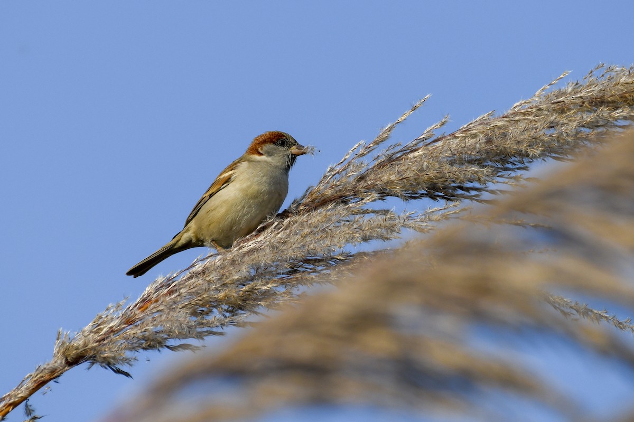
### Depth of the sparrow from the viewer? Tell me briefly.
Approximately 59.8 cm.

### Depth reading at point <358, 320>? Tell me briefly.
Estimated at 26.1 cm.

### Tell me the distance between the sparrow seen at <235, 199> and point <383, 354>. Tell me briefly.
Somewhere around 34.8 cm.

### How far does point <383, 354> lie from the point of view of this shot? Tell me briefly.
Estimated at 25.8 cm.

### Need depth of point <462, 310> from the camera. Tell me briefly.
The camera is 25.8 cm from point <462, 310>.

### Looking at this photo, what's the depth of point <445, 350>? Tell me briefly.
About 25.7 cm.

